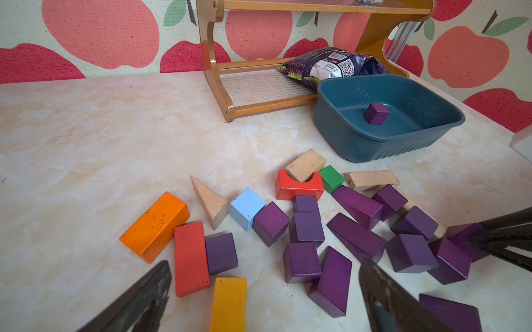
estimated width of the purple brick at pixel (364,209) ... 3.1 cm
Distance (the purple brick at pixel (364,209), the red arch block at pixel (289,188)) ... 9.8 cm
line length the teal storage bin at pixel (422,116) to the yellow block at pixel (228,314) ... 44.9 cm
